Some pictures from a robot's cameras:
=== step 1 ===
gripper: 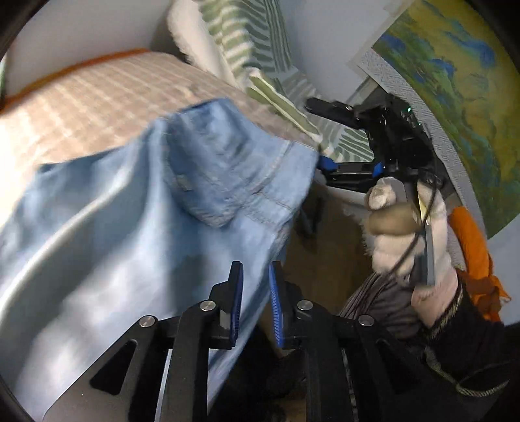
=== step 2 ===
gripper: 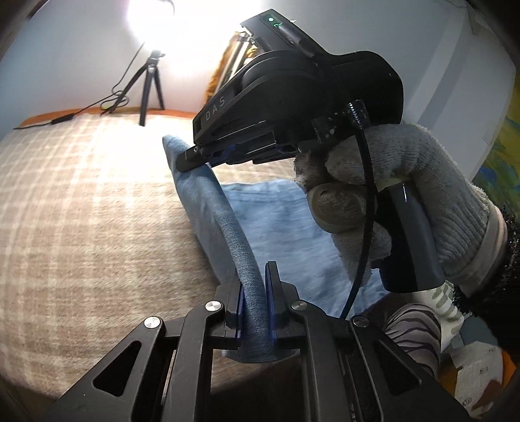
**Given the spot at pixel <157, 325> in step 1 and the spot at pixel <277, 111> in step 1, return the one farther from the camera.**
That would be the spot at pixel <277, 111> in step 1.

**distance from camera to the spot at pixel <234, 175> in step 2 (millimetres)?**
Around 375 mm.

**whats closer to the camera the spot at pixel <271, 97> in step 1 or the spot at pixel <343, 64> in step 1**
The spot at pixel <271, 97> in step 1 is nearer the lens.

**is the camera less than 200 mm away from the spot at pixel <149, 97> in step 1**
no

